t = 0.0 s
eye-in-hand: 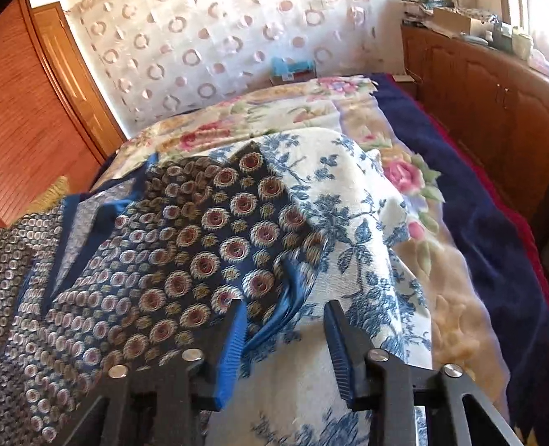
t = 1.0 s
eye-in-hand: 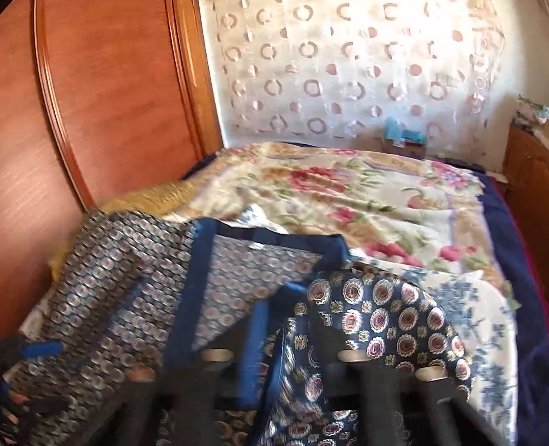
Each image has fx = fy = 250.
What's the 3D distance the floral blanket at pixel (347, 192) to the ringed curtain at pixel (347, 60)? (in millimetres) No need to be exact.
1311 mm.
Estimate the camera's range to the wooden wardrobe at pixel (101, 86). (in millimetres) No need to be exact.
748 mm.
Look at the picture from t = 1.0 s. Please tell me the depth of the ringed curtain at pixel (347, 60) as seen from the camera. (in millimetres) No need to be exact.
1640 mm.
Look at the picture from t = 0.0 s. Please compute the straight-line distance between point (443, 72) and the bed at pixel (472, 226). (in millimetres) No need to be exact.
1398 mm.
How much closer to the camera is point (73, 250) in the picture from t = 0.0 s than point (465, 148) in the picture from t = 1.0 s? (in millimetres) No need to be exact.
1319 mm.
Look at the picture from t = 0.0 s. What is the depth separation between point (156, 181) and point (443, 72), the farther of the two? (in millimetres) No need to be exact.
914 mm.
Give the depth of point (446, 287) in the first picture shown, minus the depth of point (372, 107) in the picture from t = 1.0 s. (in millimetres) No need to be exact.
-1424 mm.
